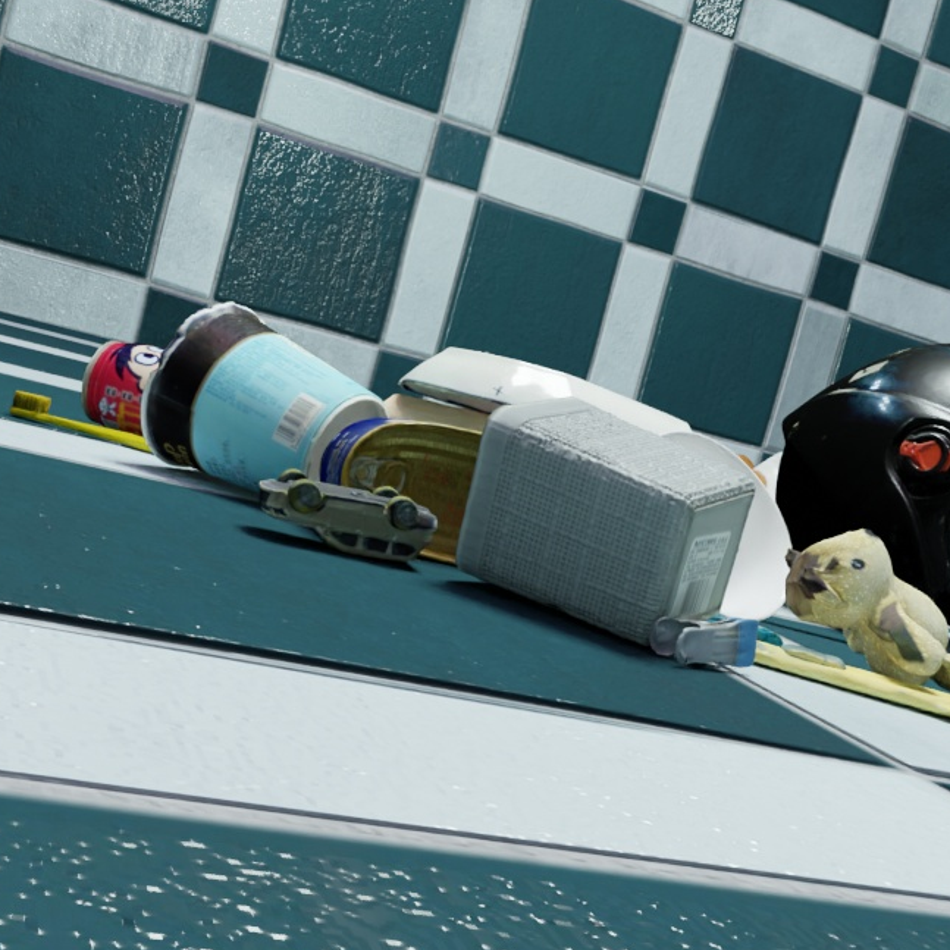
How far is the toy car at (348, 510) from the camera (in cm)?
68.0
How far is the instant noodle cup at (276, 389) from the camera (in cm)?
81.1
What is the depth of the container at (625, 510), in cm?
67.1
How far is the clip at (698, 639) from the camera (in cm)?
62.3
